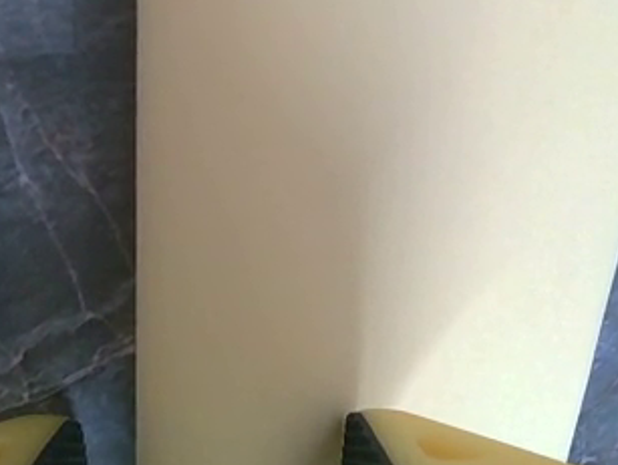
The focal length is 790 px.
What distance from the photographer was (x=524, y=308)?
126 mm

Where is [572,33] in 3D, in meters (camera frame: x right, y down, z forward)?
(0.035, -0.027, 0.109)

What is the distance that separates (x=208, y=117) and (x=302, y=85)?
0.038 ft

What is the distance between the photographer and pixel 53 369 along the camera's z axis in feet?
0.28

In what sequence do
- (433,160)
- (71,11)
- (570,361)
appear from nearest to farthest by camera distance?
(71,11)
(433,160)
(570,361)

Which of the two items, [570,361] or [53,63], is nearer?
[53,63]

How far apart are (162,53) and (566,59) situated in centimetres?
5.9

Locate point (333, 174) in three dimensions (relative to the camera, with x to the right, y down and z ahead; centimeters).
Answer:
(0.3, -0.7, 9.3)

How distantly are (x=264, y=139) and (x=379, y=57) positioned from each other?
17 mm

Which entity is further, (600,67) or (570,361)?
(570,361)

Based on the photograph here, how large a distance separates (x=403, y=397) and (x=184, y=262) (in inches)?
1.74

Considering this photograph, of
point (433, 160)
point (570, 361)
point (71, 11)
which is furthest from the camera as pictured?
point (570, 361)

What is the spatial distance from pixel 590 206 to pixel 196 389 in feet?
0.22

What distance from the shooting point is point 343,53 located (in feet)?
0.29

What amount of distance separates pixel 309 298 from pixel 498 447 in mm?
27

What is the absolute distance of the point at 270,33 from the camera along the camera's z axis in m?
0.08

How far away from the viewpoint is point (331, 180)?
0.306 ft

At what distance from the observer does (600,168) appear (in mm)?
125

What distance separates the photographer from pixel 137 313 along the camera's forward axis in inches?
3.51

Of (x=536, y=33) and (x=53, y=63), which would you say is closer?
(x=53, y=63)

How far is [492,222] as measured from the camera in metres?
0.11

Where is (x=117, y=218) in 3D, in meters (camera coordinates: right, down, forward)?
(-0.020, -0.001, 0.083)

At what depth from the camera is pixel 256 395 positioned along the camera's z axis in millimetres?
99
